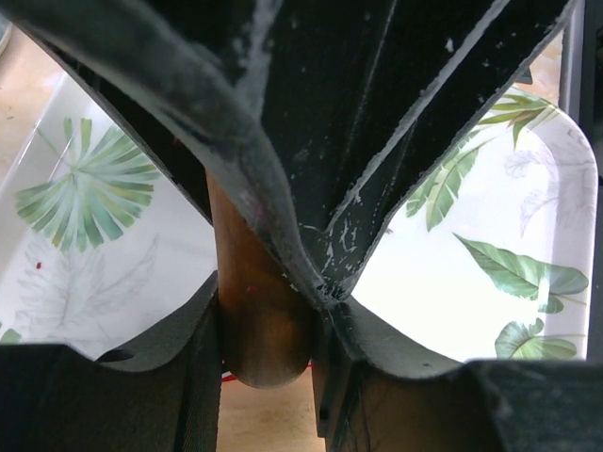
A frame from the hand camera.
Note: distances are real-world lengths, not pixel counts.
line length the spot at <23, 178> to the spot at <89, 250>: 5.2 centimeters
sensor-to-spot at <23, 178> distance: 20.1 centimeters
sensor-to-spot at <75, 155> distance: 20.9 centimeters
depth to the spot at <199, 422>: 8.1 centimeters
